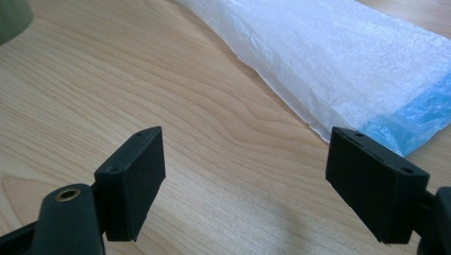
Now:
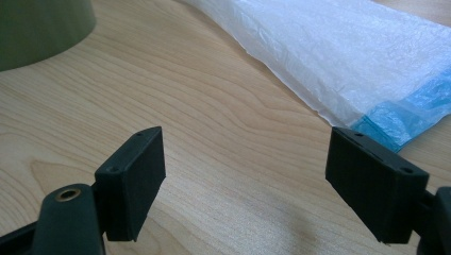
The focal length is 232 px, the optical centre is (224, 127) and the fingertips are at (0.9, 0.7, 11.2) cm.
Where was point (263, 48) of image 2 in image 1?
[255, 55]
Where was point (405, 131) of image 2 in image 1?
[398, 148]
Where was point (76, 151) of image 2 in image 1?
[53, 165]
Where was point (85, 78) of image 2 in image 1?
[67, 83]
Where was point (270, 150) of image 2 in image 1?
[259, 165]
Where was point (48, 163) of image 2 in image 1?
[21, 178]
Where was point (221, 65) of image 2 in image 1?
[211, 71]
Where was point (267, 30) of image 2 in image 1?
[259, 35]
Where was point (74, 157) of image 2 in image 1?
[51, 172]
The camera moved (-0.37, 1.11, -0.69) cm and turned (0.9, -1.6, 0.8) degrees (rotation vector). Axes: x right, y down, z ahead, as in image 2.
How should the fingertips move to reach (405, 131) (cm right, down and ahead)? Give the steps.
Same point in image 1: (398, 148)
Lens distortion: small
Corrected for the turn = (398, 148) rotated by (-0.9, 1.6, -0.8) degrees = (409, 150)
Shift in y = 150 − 131 = 19 px
Pixels from centre = 150 − 127 = 23 px
Depth = (focal length × move down − pixels from centre × move ahead) ÷ shift = (232 × 1.11 − 23 × (-0.69)) ÷ 19 = (257.52 − (-15.87)) ÷ 19 = 273.39 ÷ 19 = 14.4 cm
Right of the camera ≈ 11.4 cm
Down from the camera ≈ 0.3 cm
Offset = (right, down, depth) − fingertips = (11.4, 0.3, 14.4) − (0.9, 0.7, 11.2) = (10.5, -0.4, 3.2) cm
Between the fingers? no
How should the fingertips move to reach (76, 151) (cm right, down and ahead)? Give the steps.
Same point in image 1: (53, 165)
Lens distortion: small
Corrected for the turn = (53, 165) rotated by (-0.9, 1.6, -0.8) degrees = (63, 170)
Shift in y = 170 − 151 = 19 px
Pixels from centre = 170 − 127 = 43 px
Depth = (focal length × move down − pixels from centre × move ahead) ÷ shift = (232 × 1.11 − 43 × (-0.69)) ÷ 19 = (257.52 − (-29.67)) ÷ 19 = 287.19 ÷ 19 = 15.1 cm
Right of the camera = (x − centre x) × depth ÷ focal length = (76 − 224) × 15.1 ÷ 232 = -9.6 cm
Down from the camera = (y − centre y) × depth ÷ focal length = (151 − 127) × 15.1 ÷ 232 = 1.6 cm
Offset = (right, down, depth) − fingertips = (-9.6, 1.6, 15.1) − (0.9, 0.7, 11.2) = (-10.5, 0.9, 3.9) cm
Between the fingers? no
